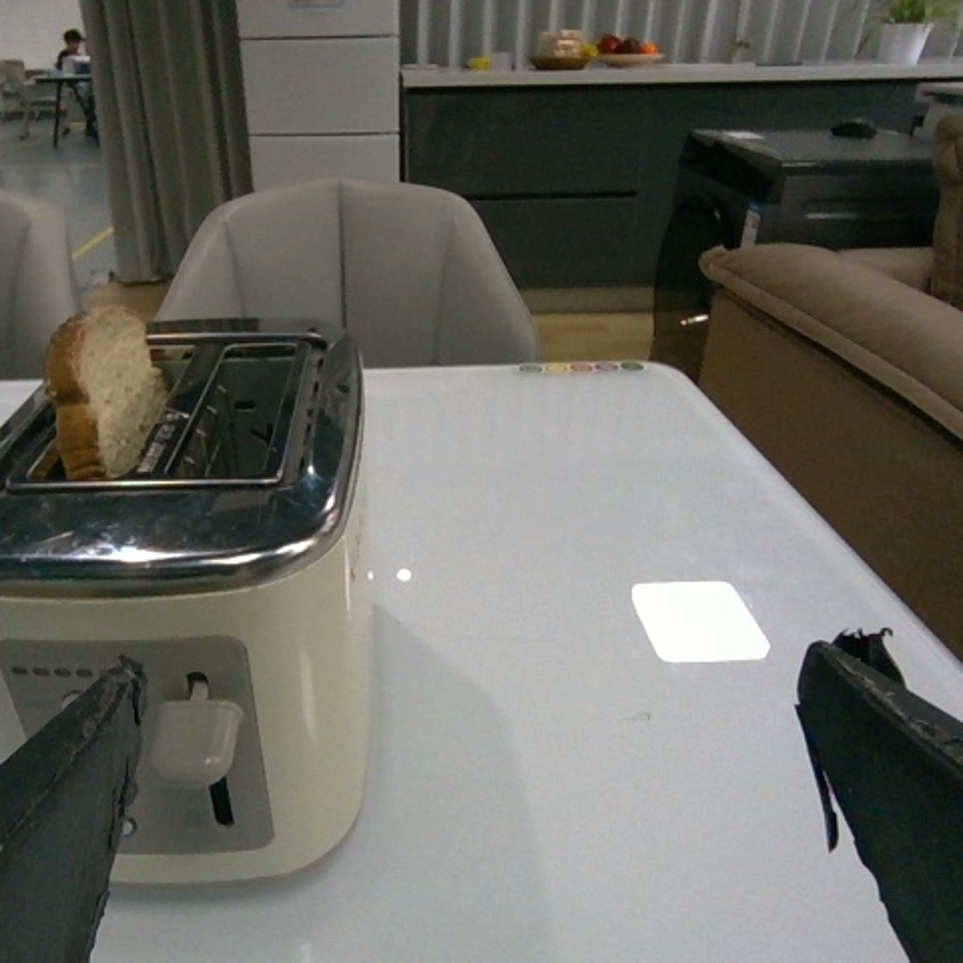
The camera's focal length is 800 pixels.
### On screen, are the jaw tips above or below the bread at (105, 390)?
The jaw tips appear below the bread at (105, 390) in the photo.

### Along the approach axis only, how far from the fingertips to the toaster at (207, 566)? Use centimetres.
Approx. 13.2 cm.

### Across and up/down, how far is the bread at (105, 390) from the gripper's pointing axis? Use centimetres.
You'd move 12.2 cm to the left and 6.1 cm down.

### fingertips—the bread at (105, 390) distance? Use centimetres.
27.2 cm.

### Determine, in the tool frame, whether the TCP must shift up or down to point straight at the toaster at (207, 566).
Shift down.

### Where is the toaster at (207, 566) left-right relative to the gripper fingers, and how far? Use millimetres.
62 mm to the left, approximately.

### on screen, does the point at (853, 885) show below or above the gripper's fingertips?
The point at (853, 885) appears below the gripper's fingertips in the picture.

